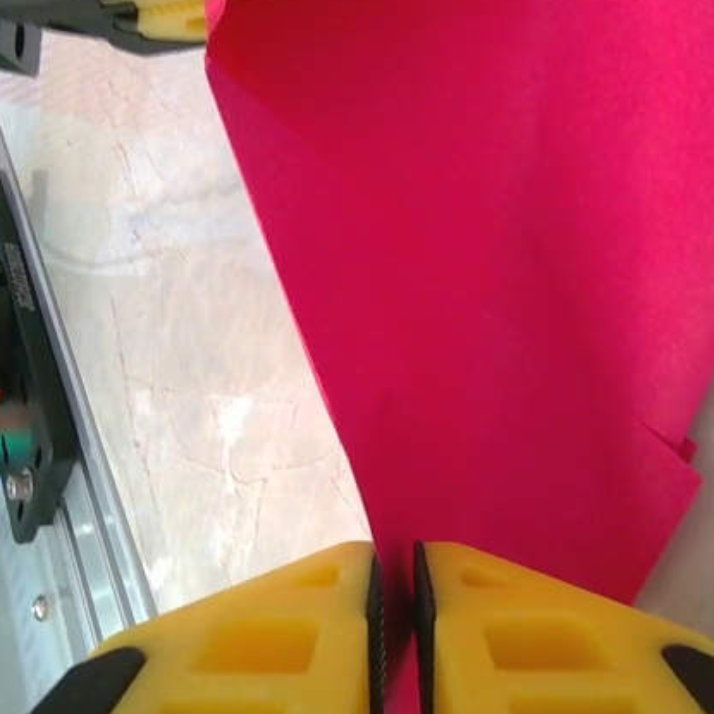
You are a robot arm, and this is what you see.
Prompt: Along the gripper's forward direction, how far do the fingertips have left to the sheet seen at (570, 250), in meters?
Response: Approx. 0.025 m

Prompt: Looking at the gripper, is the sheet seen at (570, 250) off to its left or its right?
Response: Right

